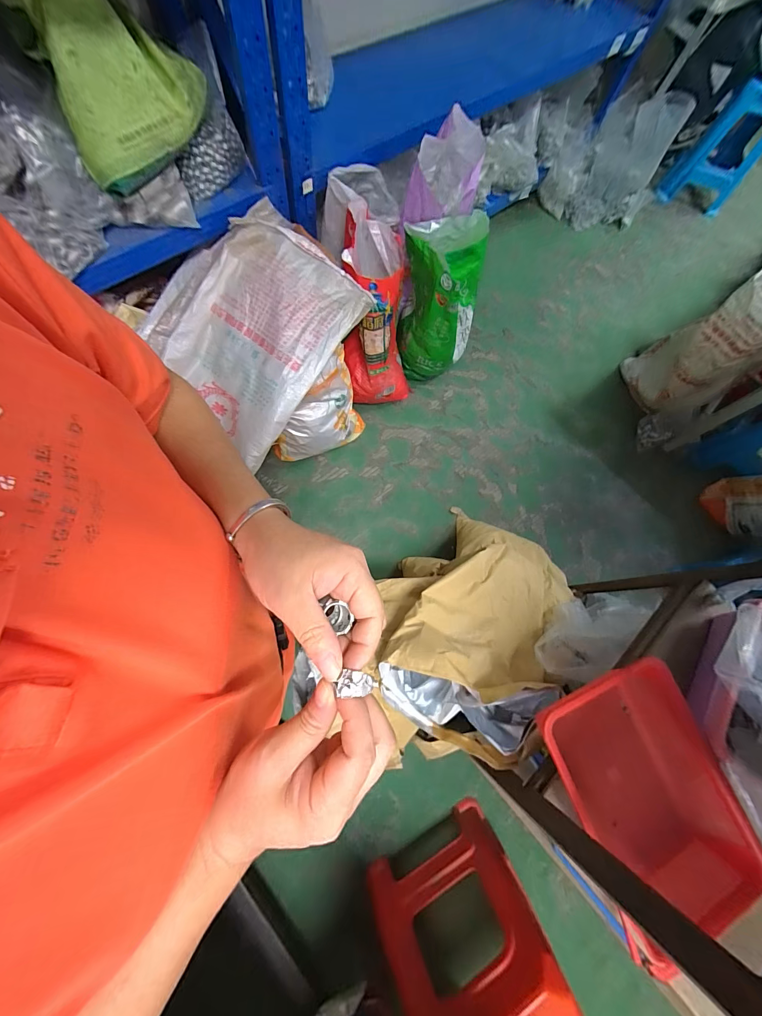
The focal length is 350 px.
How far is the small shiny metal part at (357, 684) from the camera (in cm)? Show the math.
Endpoints: (333, 684), (375, 684)
Real span ≈ 2.5 cm
Span in pixels = 375 − 333 = 42 px
Depth = focal length × real span / span in pixels = 350 × 2.5 / 42 = 20.8 cm
